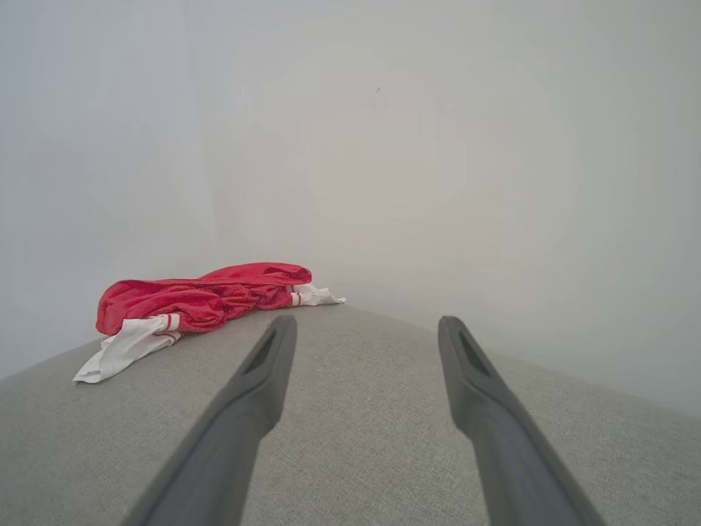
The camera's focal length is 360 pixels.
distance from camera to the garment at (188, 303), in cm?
50.0 cm
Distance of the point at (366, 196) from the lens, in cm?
69.4 cm
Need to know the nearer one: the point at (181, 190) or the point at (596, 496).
the point at (596, 496)
